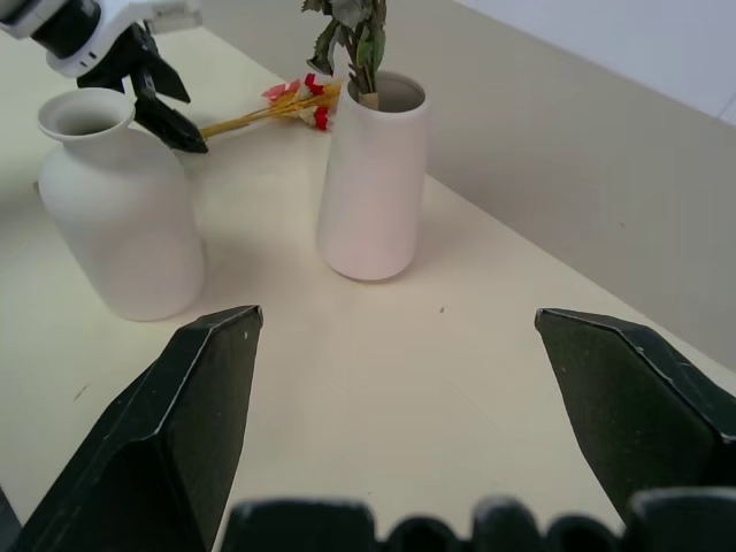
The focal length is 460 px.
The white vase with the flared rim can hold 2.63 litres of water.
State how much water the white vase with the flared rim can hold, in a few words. 2.63 litres
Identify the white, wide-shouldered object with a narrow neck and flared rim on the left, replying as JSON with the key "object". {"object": "vase"}
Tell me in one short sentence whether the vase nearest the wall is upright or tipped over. The vase is standing upright.
Measure how far the surface at (489,238) and the short vase at (114,219) are from each other. about 299 mm
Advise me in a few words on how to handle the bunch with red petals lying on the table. Grip the stems gently; avoid crushing petals.
Looking at this photo, is the surface at (489,238) farther from the camera than the short vase at (114,219)? Answer yes or no. yes
